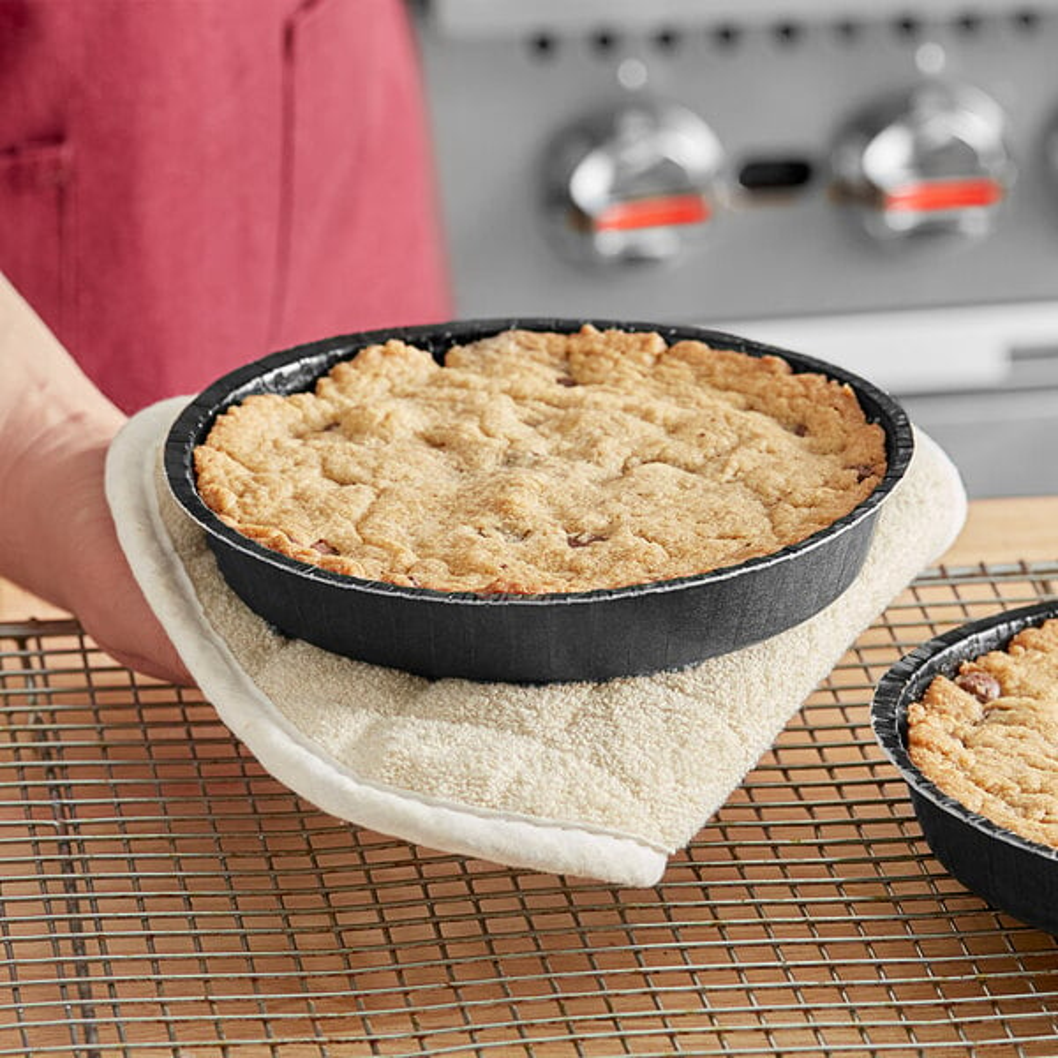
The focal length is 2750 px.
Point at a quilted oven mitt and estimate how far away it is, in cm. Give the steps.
Position in the image: (503, 737)
Edges: (193, 674), (785, 716)
Size in the image = sqrt((785 - 193)**2 + (716 - 674)**2) = 593 px
Actual size ~ 14.2 cm
Distance = focal length * actual size / size in the image = 2750 * 14.2 / 593 = 65.9 cm
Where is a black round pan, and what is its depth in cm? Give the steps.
Position in the image: (545, 616)
Edges: (186, 510), (852, 573)
Size in the image = sqrt((852 - 186)**2 + (573 - 510)**2) = 669 px
Actual size ~ 16.1 cm
Distance = focal length * actual size / size in the image = 2750 * 16.1 / 669 = 66.2 cm
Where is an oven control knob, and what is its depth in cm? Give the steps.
Position in the image: (926, 163)
Edges: (836, 187), (1004, 141)
Size in the image = sqrt((1004 - 836)**2 + (187 - 141)**2) = 174 px
Actual size ~ 7.5 cm
Distance = focal length * actual size / size in the image = 2750 * 7.5 / 174 = 118.5 cm
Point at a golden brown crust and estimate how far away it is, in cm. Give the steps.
Position in the image: (540, 464)
Edges: (201, 475), (884, 448)
Size in the image = sqrt((884 - 201)**2 + (475 - 448)**2) = 684 px
Actual size ~ 18.1 cm
Distance = focal length * actual size / size in the image = 2750 * 18.1 / 684 = 72.8 cm
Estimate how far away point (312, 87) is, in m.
1.059
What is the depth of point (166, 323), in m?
1.042
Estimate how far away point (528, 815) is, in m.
0.627
